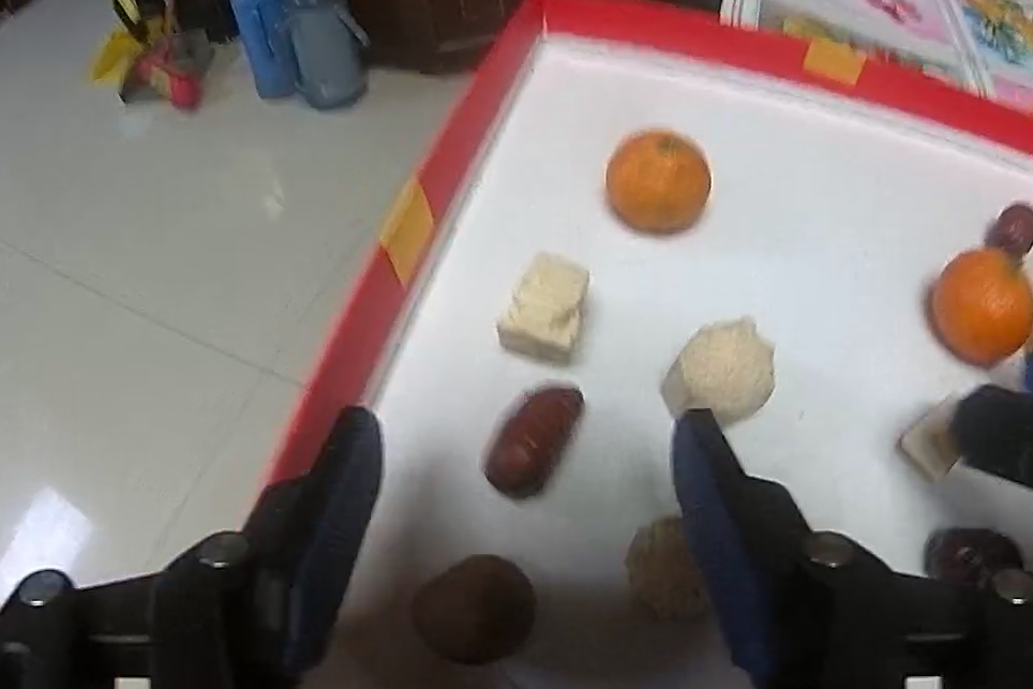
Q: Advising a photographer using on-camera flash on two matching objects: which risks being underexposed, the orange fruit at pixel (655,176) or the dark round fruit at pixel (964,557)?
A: The orange fruit
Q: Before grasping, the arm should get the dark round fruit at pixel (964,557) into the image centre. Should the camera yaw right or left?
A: Right
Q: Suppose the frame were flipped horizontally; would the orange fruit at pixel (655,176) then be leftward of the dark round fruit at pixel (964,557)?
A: No
